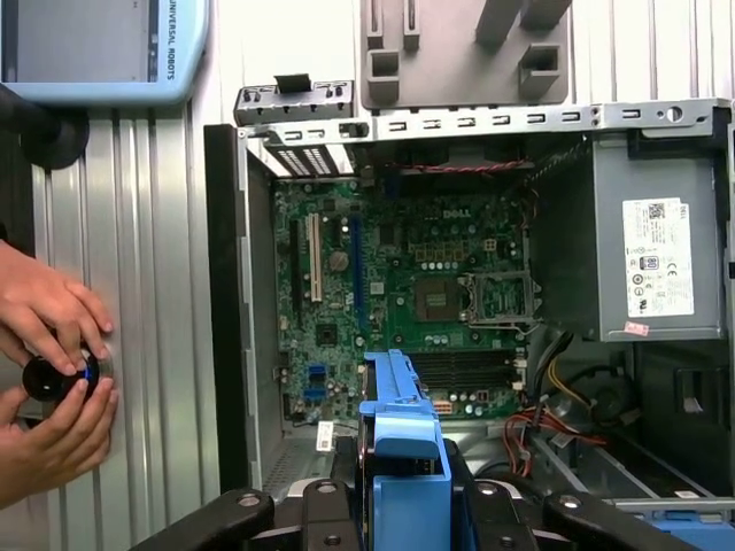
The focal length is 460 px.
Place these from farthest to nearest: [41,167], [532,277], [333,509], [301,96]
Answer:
[41,167] → [532,277] → [301,96] → [333,509]

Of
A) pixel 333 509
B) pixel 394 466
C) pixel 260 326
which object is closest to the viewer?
pixel 333 509

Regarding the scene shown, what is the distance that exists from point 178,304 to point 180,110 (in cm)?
20.4

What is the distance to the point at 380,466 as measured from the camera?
0.124 metres

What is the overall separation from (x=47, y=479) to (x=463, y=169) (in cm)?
49.6

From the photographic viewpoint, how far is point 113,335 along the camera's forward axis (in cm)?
48.1

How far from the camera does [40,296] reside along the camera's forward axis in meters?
0.437

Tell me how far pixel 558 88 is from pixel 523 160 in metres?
0.206

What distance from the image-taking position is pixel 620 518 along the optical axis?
9.9cm

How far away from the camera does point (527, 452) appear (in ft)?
1.341

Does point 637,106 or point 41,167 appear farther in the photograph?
point 41,167

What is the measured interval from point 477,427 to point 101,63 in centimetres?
52.2

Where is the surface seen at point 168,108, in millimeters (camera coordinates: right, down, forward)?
(-210, -182, 475)

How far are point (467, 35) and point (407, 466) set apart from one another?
1.482ft

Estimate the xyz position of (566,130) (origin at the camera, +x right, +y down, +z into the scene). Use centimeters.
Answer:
(12.6, -9.6, 28.6)

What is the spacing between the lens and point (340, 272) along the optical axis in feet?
1.469

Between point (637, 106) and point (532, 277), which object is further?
point (532, 277)

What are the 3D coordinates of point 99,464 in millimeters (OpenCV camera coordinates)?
(-283, 193, 475)

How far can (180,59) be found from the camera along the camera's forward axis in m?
0.440

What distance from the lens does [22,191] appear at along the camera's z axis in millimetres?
484

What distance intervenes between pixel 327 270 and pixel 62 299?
10.47 inches

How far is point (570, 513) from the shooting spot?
0.100 m

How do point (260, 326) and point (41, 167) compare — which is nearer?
point (260, 326)
